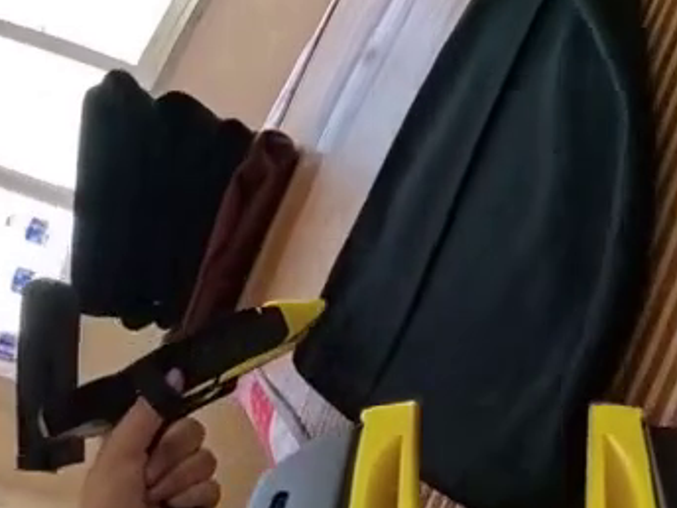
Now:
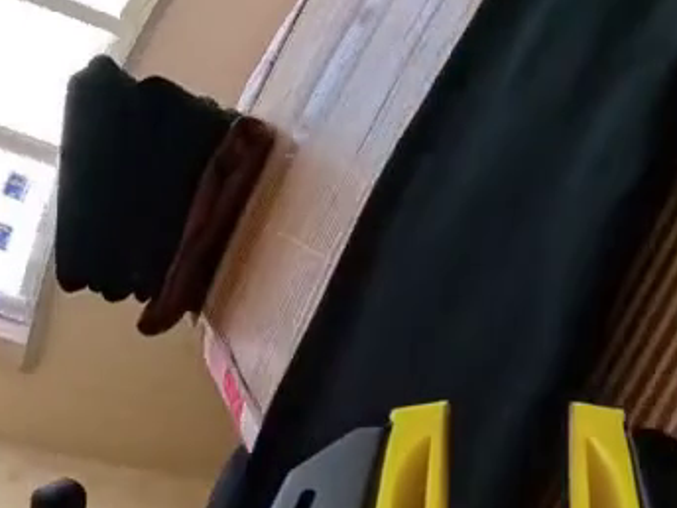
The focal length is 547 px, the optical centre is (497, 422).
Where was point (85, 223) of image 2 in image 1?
[104, 242]
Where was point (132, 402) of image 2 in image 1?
hidden
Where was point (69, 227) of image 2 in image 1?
[89, 247]
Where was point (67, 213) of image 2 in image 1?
[87, 234]
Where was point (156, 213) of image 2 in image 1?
[177, 233]
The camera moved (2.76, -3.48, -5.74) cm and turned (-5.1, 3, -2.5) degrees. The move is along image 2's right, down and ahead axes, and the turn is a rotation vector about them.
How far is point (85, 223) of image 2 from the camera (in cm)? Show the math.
Match in image 1: (104, 242)
Lens distortion: too large to triangulate
Depth by eye ≈ 57.6 cm
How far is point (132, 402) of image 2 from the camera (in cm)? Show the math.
Match in image 1: hidden, so can't triangulate
Depth by eye ≈ 146.9 cm
